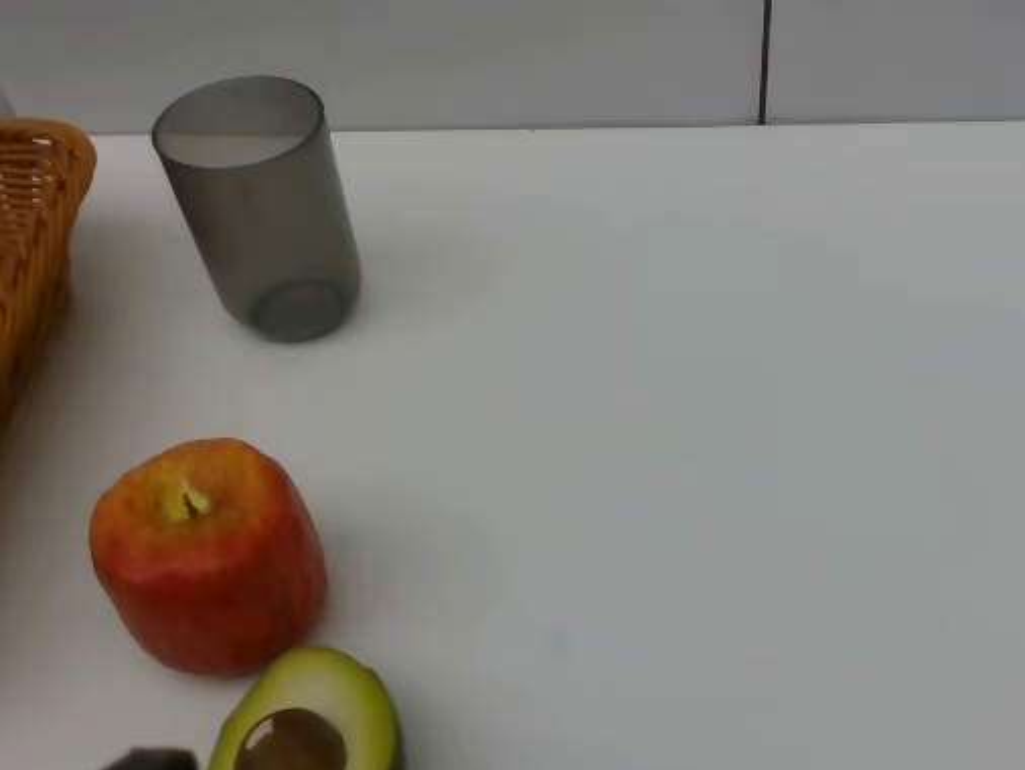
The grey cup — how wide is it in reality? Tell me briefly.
Approximately 6.7 cm.

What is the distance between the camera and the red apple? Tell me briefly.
The depth is 40.1 cm.

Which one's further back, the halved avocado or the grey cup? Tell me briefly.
The farther one is the grey cup.

